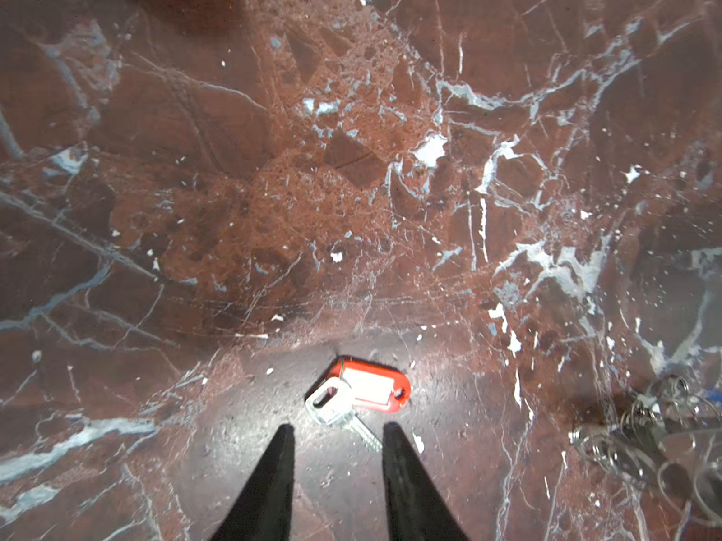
Taking depth into account, the red key at pixel 358,391 and the point at 476,457 are 9 cm apart.
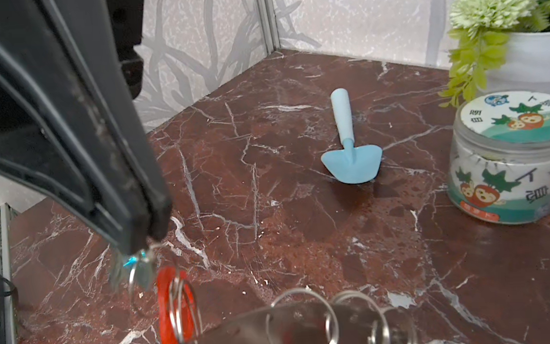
Taking depth into account, the point at 199,211 and the point at 246,179 are 8 cm apart.
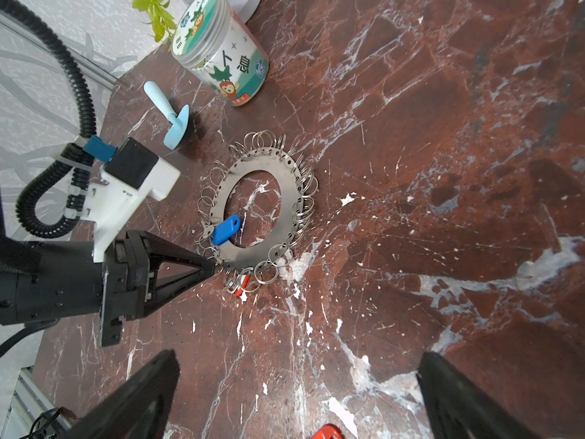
Taking depth into account, the point at 241,359 and the point at 126,368 are 22 cm apart.
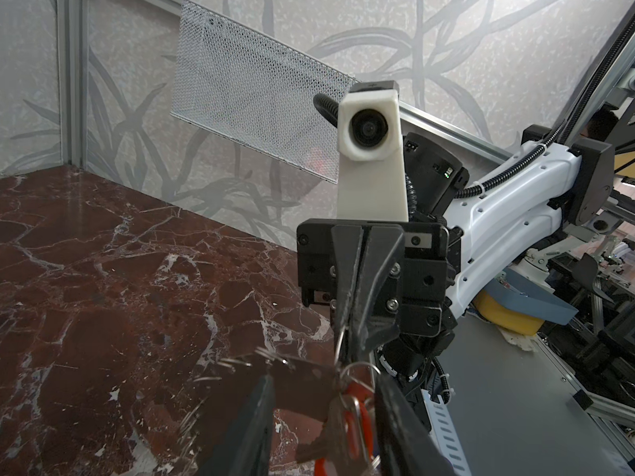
Taking depth into account, the point at 83,304 and the keys at pixel 357,402 are 41 cm apart.
